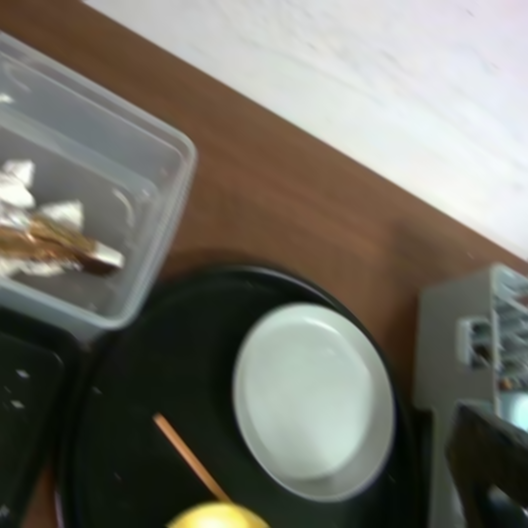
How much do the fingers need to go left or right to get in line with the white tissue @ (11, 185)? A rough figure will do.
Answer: left: 17 cm
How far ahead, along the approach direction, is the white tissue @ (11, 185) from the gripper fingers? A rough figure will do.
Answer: 30 cm
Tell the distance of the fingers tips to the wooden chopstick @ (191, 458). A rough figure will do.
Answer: 35 cm
